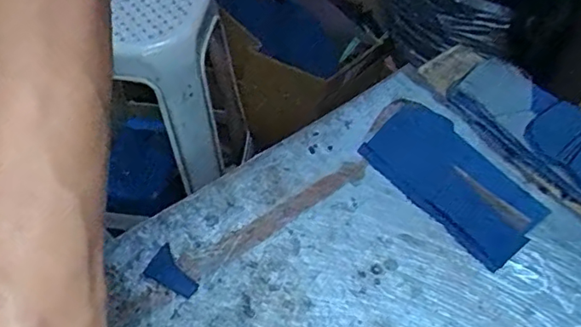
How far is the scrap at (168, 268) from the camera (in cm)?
38.0
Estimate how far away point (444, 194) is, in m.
0.43
